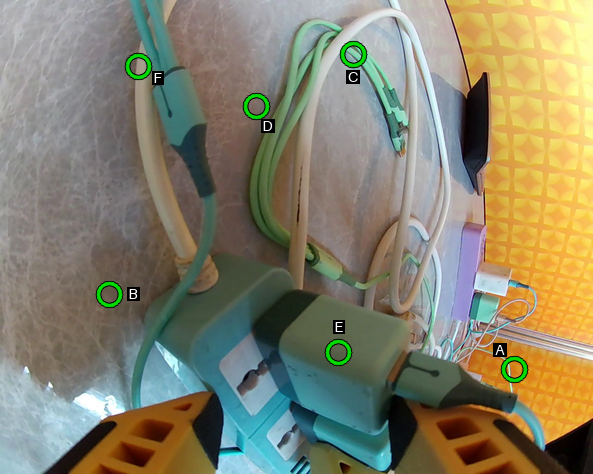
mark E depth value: 8.1 centimetres
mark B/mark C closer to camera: mark B
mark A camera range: 73.0 centimetres
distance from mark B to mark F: 7.8 centimetres
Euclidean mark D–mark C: 8.2 centimetres
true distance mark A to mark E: 99.8 centimetres
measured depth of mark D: 12.2 centimetres
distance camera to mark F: 7.8 centimetres
